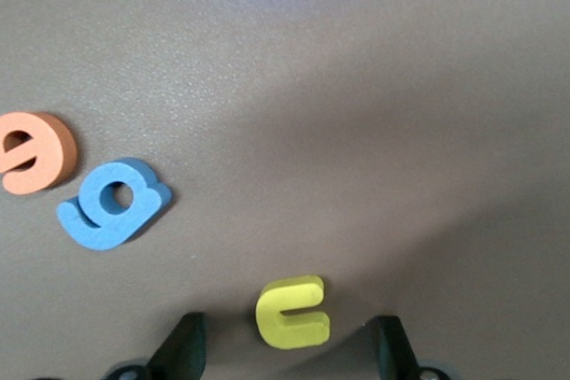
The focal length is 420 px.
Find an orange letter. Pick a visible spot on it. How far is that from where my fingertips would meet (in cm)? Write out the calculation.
Where the fingertips would meet: at (294, 333), depth ≈ 16.4 cm
Orange letter: at (29, 151), depth ≈ 13.3 cm
Ahead = object depth - fingertip depth = 13.3 - 16.4 = -3.1 cm
Right of the fingertips ≈ -8.3 cm
Down from the fingertips ≈ -6.9 cm
Total distance = √(ahead² + right² + down²) = √((-3.1)² + (-8.3)² + (-6.9)²) = 11.2 cm
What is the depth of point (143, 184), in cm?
13.4
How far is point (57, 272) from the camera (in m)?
0.148
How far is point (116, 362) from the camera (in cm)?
15.4
